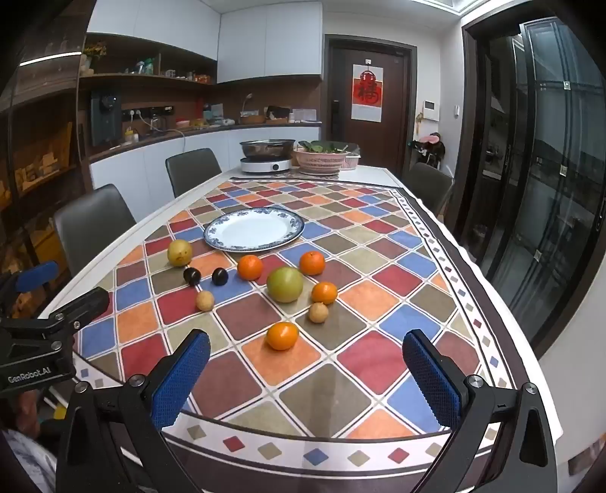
**Question:** Can you tell how far point [430, 313] is from the camera? I need it in inches.
**Answer:** 11.7

**Question:** Estimate depth: point [292, 147]. I need it in inches.
**Answer:** 39.1

**Question:** Which has the larger distance to the camera, point [223, 302] or point [399, 265]?
**Answer:** point [399, 265]

**Question:** i need the depth for point [319, 342]
I need it in inches.
**Answer:** 10.2

**Question:** Point [278, 258] — depth? I need it in inches.
**Answer:** 16.0

**Question:** what depth is point [368, 246] at
I need it in inches.
**Answer:** 17.9

